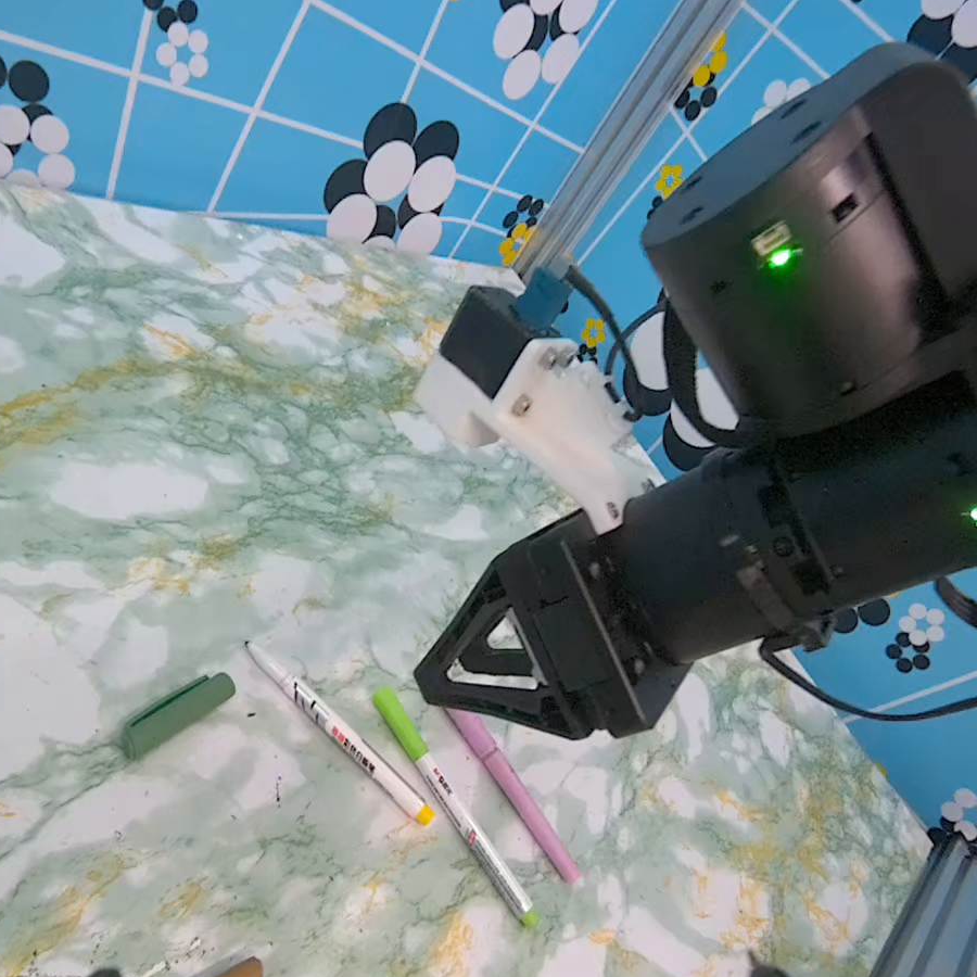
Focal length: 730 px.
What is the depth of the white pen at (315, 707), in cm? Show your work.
Actual span ≈ 12.9 cm
Endpoints: (249, 642), (430, 821)
Span in pixels = √((430 - 249)² + (821 - 642)²) = 255 px
Depth = focal length × actual span / span in pixels = 730 × 12.9 / 255 = 36.9 cm
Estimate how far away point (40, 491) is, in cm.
37.3
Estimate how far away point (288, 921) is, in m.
0.322
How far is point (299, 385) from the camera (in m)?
0.531
